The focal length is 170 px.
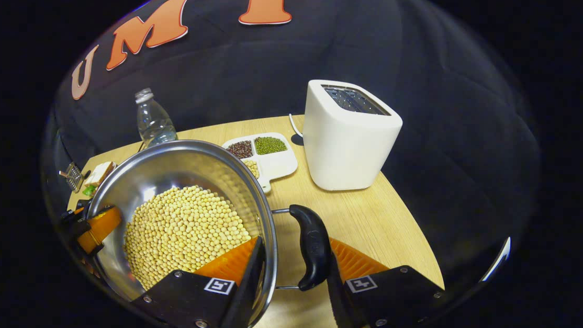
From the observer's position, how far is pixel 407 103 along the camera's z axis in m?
0.477

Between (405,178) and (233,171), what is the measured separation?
2.290ft

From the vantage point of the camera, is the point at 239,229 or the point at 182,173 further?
the point at 182,173

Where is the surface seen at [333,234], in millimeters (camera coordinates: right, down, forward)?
(63, 118, 224)

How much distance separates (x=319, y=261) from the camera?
0.320ft

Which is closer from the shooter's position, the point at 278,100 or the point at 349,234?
the point at 349,234

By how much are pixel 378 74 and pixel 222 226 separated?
27.90 inches

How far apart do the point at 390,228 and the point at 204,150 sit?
305 millimetres

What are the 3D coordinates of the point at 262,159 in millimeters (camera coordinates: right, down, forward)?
(-59, -11, 344)

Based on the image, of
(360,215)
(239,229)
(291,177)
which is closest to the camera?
(239,229)

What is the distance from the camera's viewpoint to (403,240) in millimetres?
201

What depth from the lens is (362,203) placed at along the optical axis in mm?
269

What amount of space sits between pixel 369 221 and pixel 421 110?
20.42 inches

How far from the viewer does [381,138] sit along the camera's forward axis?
208mm

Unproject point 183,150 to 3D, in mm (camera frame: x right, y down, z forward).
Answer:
(-139, -20, 183)

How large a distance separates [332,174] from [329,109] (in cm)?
11.3

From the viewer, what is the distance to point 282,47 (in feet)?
1.333

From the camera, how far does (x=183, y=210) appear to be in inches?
7.09

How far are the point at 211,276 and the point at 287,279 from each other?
0.484ft

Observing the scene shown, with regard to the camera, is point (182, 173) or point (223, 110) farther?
point (223, 110)

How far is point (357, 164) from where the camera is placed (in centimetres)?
23.9

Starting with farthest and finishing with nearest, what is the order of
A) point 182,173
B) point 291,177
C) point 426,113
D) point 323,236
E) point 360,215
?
point 426,113
point 291,177
point 360,215
point 182,173
point 323,236

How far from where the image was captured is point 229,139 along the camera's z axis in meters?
0.433
